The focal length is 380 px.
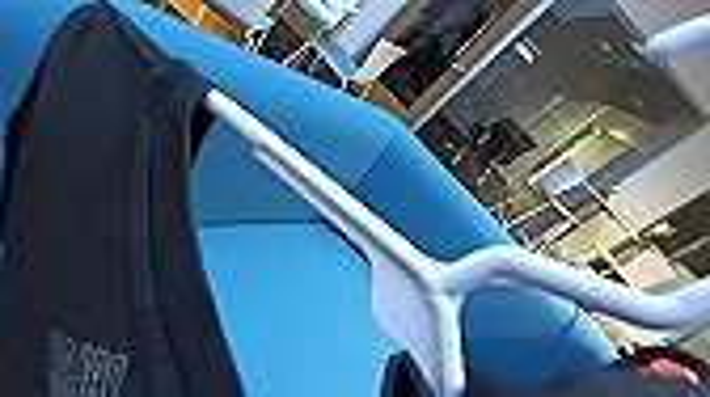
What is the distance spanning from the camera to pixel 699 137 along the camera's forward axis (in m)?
3.174

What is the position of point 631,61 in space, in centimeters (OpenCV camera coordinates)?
(241.2, -126.7, 321.9)

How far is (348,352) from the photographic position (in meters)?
0.813

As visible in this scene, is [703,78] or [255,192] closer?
[255,192]

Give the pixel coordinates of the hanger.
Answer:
(412, 280)

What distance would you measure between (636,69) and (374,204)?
11.270 ft

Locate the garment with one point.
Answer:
(90,238)

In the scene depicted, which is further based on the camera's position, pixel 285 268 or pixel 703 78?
pixel 703 78

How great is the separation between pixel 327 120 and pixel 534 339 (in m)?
0.820

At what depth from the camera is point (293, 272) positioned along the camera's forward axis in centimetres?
86.9

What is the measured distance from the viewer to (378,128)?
0.938 metres

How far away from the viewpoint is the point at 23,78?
40.0cm

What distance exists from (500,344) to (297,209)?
26.93 inches

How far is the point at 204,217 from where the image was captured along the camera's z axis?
0.766m

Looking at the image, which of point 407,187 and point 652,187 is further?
point 652,187

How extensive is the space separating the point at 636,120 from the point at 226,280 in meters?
3.917

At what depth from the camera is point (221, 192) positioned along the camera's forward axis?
73.9 centimetres

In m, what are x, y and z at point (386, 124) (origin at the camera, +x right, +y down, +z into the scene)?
(0.094, -0.216, 0.970)

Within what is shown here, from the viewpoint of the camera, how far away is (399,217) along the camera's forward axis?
1.047 metres
